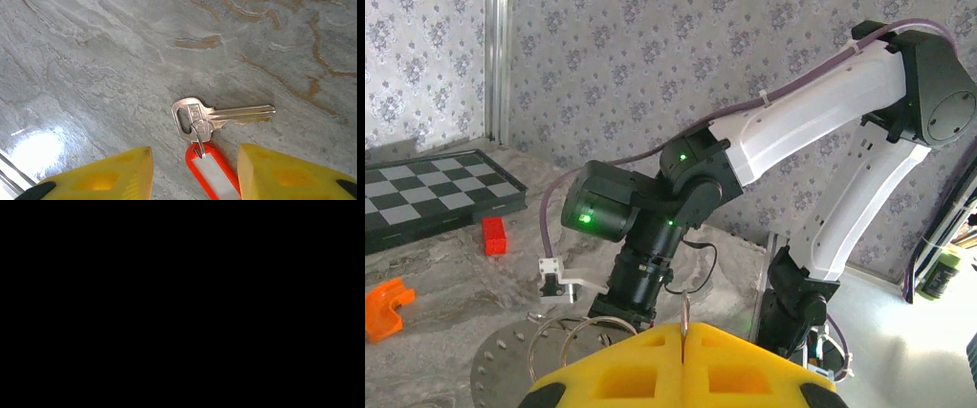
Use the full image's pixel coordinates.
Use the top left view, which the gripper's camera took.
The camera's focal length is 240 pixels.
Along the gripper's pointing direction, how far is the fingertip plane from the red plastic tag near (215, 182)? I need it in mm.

Around 20 mm to go.

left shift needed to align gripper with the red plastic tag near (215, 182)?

no

